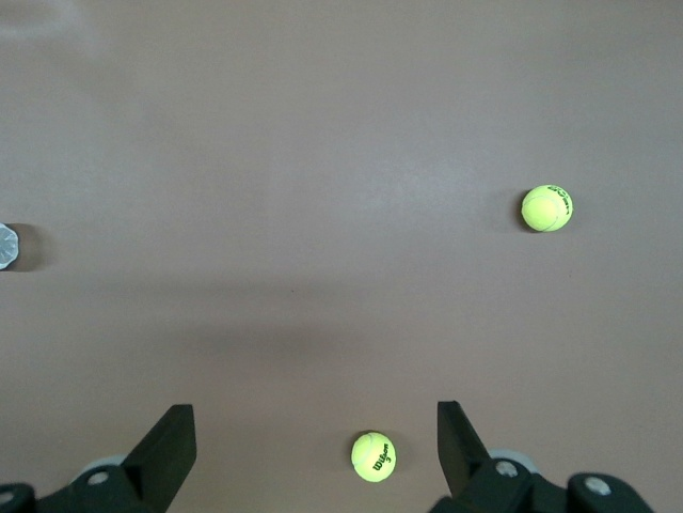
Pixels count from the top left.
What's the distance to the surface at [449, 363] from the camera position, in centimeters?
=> 65.2
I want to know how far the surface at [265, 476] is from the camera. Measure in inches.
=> 26.7
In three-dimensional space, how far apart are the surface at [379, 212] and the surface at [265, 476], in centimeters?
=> 47.0
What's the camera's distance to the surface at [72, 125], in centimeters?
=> 63.7
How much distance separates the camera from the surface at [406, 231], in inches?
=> 25.0
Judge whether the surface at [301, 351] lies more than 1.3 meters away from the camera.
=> Nope
